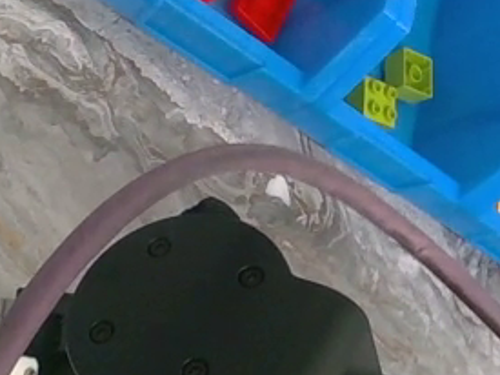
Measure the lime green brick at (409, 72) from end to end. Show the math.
True size ≈ 4.0 cm
Edges: (409, 50), (409, 102)
Apparent size = 102 - 50 = 52 px
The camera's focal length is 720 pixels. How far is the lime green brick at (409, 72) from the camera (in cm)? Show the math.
Distance from the camera = focal length × true size / apparent size = 720 × 4.0 / 52 = 55.4 cm
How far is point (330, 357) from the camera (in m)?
0.155
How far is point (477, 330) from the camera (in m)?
0.573
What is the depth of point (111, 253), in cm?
18.2
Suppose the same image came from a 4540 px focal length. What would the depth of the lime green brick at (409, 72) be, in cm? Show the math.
Distance from the camera = focal length × true size / apparent size = 4540 × 4.0 / 52 = 349.2 cm
